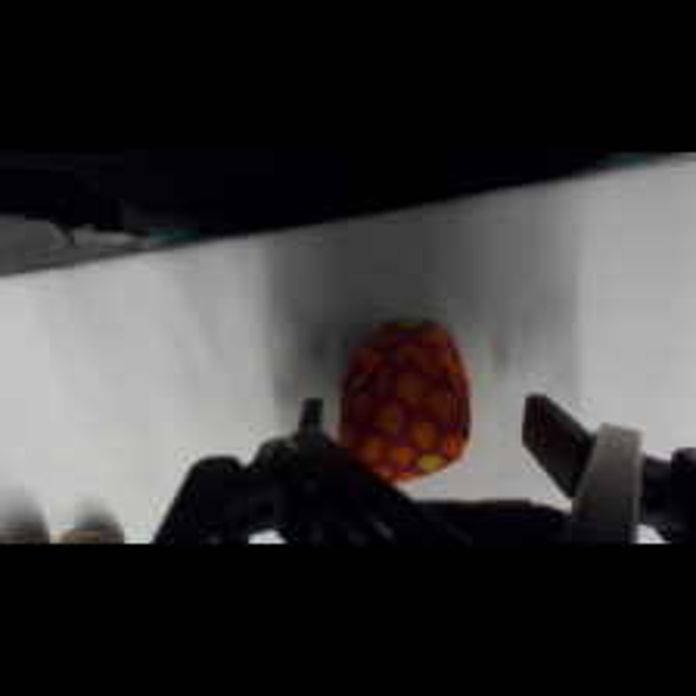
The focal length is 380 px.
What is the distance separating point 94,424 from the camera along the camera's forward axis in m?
0.204

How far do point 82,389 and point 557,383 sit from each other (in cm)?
25.0

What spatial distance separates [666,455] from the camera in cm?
19.9

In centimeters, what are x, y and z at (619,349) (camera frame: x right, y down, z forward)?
(13.6, -0.2, 18.9)

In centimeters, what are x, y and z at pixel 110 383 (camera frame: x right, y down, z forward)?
(-12.7, 1.6, 19.9)

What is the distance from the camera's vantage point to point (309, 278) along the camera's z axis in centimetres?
18.5

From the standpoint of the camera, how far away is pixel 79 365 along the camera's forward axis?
0.197 m

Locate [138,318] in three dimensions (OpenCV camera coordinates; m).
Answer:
(-0.107, -0.017, 0.191)

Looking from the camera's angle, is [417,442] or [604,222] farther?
[604,222]

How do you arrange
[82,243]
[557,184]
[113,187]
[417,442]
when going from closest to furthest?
[417,442], [557,184], [113,187], [82,243]

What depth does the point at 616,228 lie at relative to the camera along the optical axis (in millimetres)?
177

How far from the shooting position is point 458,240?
180mm

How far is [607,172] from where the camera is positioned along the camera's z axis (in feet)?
0.568

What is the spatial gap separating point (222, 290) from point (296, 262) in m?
0.040

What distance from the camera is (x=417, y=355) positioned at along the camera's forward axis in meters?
0.147

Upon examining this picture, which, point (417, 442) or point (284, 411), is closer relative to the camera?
point (417, 442)

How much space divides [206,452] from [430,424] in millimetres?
128

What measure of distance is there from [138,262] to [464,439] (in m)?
0.174

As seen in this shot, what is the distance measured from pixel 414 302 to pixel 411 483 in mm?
99

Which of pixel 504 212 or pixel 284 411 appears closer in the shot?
pixel 504 212

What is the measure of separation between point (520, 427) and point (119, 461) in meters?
0.219

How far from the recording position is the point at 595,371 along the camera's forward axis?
19.1 cm

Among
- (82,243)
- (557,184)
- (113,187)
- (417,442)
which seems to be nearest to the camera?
(417,442)
